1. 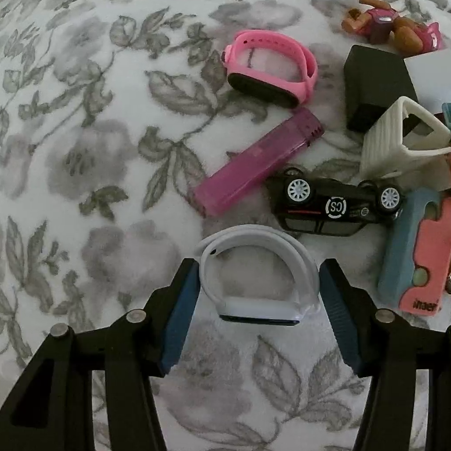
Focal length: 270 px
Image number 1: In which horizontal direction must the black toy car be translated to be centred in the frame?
left
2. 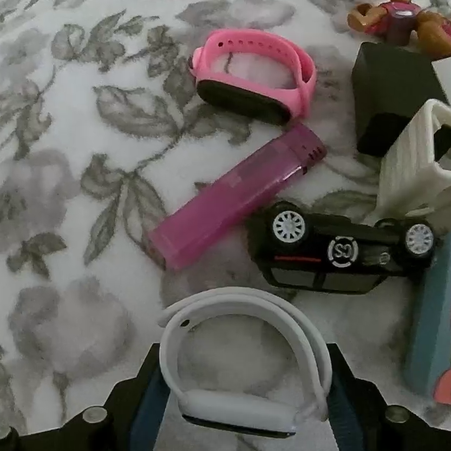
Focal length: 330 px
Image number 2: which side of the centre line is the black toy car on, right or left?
right
